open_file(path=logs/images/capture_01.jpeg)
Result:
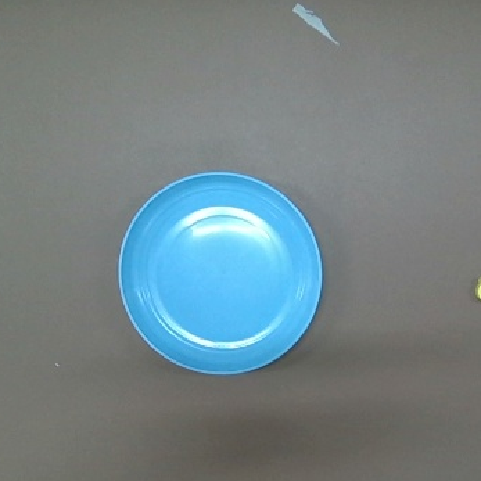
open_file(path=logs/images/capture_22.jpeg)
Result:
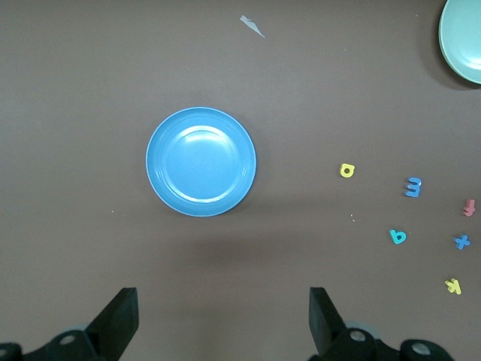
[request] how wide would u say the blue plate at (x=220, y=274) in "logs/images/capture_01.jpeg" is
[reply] 199 mm
